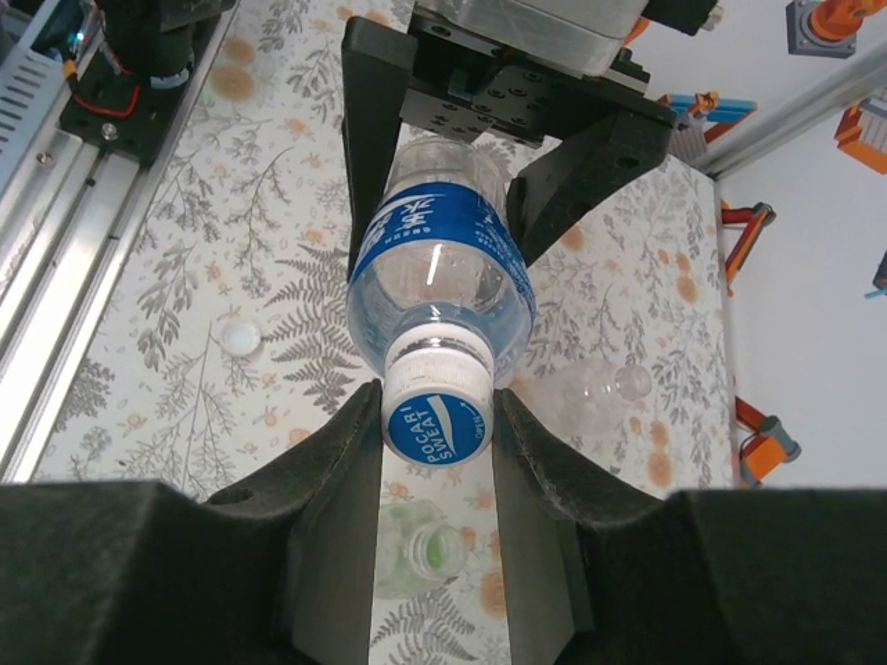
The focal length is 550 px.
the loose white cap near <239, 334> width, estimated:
1.2 inches
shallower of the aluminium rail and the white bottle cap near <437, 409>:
the white bottle cap
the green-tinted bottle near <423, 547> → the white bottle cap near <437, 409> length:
8.1 inches
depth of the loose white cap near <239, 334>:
17.4 inches
